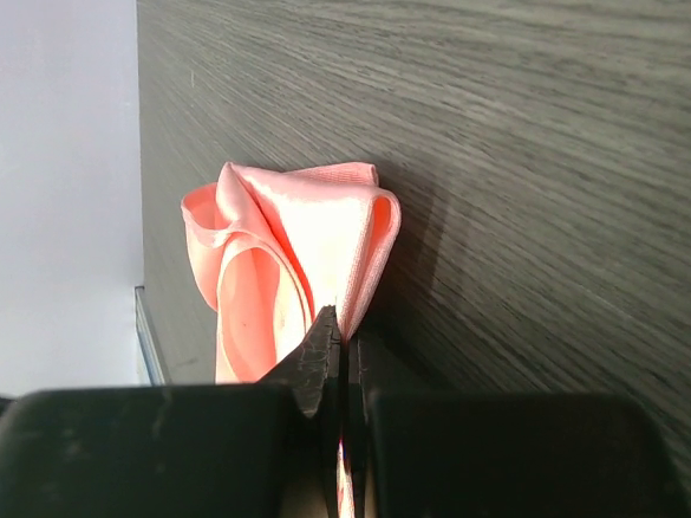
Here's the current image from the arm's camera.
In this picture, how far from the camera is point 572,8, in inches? 3.2 inches, roughly.
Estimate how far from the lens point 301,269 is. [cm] 16.5 centimeters, roughly.
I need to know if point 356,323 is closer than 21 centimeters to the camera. Yes
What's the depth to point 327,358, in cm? 10.2 centimeters, roughly.
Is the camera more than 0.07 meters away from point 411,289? Yes
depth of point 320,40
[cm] About 16.1 centimeters.
